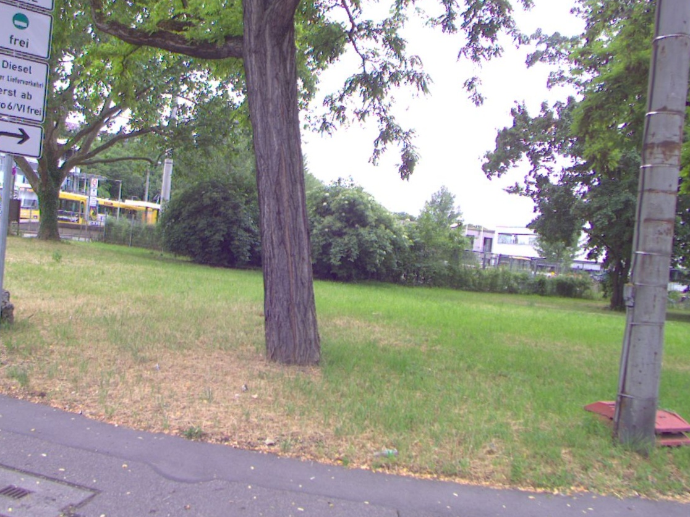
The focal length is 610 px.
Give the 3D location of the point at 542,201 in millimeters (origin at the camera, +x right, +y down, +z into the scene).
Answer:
(8797, -2455, 28630)

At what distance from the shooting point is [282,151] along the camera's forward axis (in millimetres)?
6363

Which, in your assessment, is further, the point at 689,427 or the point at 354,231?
the point at 354,231

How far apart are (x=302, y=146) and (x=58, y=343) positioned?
3.33 meters

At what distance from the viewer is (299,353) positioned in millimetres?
6625

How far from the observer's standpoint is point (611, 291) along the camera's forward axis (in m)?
34.1

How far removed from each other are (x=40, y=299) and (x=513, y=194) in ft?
76.6

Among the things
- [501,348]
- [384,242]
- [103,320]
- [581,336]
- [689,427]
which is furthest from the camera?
[384,242]

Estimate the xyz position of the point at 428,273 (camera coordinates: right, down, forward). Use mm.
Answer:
(3698, 668, 27942)

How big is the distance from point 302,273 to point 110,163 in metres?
21.6

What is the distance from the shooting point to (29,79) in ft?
19.2

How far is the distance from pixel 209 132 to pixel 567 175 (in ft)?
49.7

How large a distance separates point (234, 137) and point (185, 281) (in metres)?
11.4

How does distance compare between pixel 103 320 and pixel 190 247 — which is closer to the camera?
pixel 103 320

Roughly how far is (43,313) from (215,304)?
3392mm

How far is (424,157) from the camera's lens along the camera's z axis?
36.8 feet

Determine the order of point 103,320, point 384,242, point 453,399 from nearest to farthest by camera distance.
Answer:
1. point 453,399
2. point 103,320
3. point 384,242

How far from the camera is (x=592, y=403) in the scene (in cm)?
664

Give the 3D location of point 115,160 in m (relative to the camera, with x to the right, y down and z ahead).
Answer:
(-9.93, -4.10, 25.57)

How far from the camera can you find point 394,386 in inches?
249

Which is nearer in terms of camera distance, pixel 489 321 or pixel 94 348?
pixel 94 348

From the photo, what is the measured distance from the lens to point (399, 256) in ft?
91.2

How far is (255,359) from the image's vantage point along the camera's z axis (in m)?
6.84
